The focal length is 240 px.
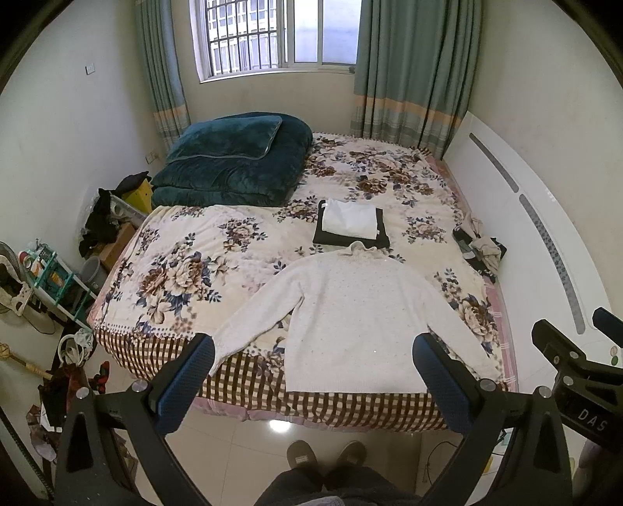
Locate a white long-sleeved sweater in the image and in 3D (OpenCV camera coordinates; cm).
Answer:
(351,308), at (12.2, 14.8, 77.8)

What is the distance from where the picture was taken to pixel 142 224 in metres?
1.062

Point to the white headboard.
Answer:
[526,241]

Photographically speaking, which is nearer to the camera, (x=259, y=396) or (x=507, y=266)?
(x=259, y=396)

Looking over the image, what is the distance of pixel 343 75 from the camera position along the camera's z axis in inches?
53.72

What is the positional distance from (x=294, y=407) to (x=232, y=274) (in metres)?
0.518

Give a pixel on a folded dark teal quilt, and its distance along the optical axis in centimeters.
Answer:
(234, 164), 108.0 centimeters

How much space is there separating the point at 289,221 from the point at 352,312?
1.639ft

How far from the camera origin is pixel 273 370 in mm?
645

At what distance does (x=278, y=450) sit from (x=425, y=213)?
52.48 inches

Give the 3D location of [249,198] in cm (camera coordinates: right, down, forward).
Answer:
(-30.8, -31.1, 108.0)

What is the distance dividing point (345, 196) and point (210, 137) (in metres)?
0.843

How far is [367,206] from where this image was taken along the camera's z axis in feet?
3.328

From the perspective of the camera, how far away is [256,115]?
1323 mm

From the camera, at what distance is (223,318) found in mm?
747

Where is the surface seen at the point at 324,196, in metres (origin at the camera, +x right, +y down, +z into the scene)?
(0.053, -0.325, 1.130)

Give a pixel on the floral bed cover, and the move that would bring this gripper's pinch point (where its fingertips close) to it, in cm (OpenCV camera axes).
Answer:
(187,253), offset (-53.8, -7.7, 78.3)

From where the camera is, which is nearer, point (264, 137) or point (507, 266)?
point (507, 266)

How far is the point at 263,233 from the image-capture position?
98.7 centimetres

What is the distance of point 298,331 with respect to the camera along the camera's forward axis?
2.372 feet
